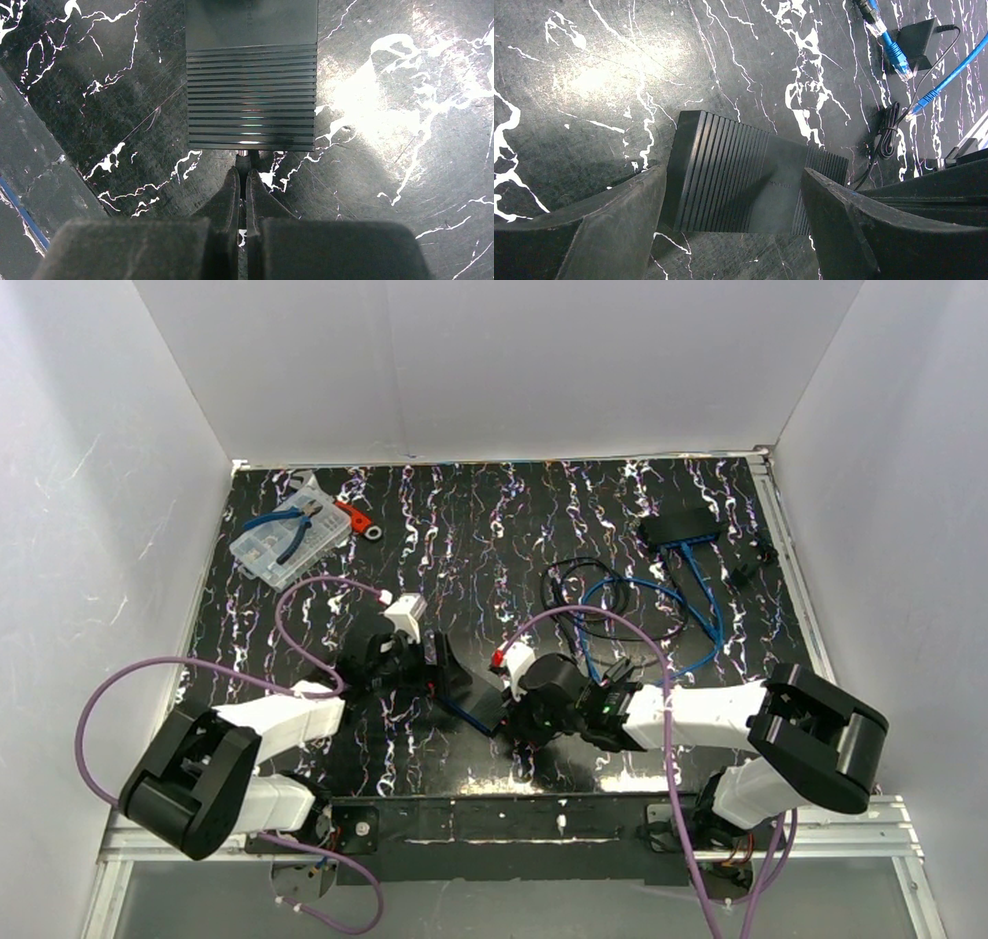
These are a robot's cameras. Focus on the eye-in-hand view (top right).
From the wrist camera, does the black adapter at (x=916, y=38) show up left or right of the gripper?
A) right B) left
=> A
remaining fingertip advance to the black adapter at (x=916, y=38)?
=> 7 inches
